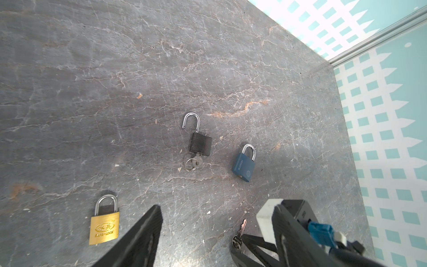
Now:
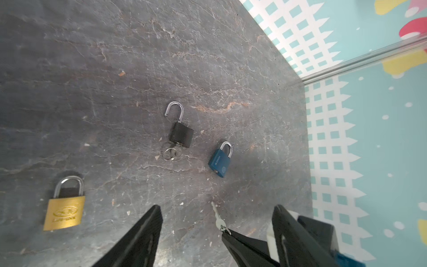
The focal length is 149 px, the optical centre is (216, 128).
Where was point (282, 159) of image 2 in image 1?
[317, 154]
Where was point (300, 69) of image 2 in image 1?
[325, 51]
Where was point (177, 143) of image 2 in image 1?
[197, 153]
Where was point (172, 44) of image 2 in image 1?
[182, 59]
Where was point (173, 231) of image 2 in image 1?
[203, 241]
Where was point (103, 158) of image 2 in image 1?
[132, 176]
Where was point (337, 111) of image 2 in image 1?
[380, 89]
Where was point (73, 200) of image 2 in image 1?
[110, 216]
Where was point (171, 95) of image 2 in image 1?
[186, 107]
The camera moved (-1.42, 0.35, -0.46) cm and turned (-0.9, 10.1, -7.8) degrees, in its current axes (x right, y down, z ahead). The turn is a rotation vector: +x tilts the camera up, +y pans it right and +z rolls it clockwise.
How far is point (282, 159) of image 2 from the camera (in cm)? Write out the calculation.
Same point in image 1: (317, 154)
Lens distortion: small
Without the rotation = (317, 154) rotated by (0.9, -10.1, 7.8) degrees = (279, 160)
Shift in x = 279 − 282 = -3 px, too small to triangulate
Estimated depth ≈ 46.9 cm
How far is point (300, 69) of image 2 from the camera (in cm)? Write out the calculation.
Same point in image 1: (325, 51)
Lens distortion: small, but non-square pixels can throw off triangulation
Estimated depth ≈ 71.4 cm
